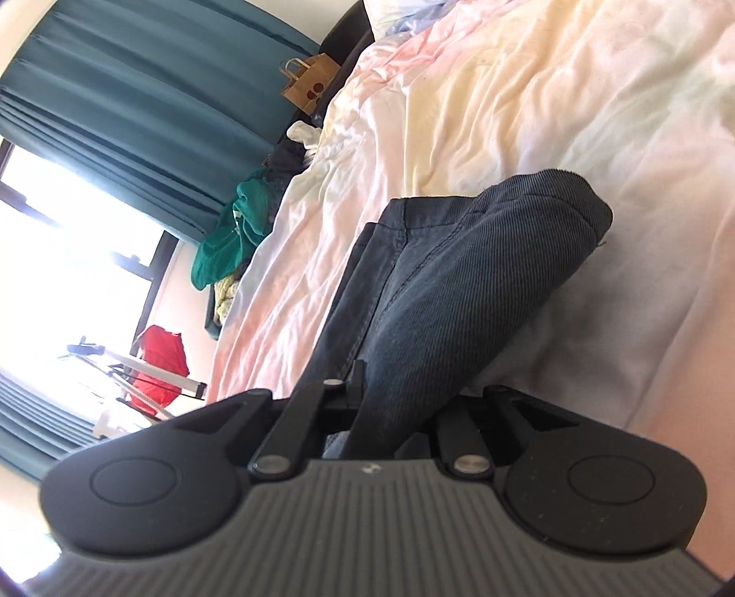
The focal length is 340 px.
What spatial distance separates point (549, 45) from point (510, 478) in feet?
1.167

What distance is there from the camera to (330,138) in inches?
25.03

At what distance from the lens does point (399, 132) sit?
414 mm

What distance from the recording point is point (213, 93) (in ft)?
4.717

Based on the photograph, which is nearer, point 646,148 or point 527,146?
point 646,148

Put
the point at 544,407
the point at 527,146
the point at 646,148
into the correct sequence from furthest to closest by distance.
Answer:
the point at 527,146 → the point at 646,148 → the point at 544,407

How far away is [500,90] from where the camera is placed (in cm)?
27.8

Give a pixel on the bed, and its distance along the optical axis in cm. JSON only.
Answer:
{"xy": [528, 92], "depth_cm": 24.6}

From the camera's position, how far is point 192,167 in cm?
144.6

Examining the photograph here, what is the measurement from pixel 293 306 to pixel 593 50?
456 millimetres

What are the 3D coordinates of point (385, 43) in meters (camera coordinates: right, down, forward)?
(0.024, -0.520, 0.605)

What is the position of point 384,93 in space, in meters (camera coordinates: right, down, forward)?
(0.017, -0.328, 0.523)

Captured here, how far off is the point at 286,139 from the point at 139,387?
120.4cm

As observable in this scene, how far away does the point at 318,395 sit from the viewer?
9.0 cm

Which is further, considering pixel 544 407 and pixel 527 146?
pixel 527 146

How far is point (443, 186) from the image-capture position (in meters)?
0.301

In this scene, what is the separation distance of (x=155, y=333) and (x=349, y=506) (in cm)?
151.2

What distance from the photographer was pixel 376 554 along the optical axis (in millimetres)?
37
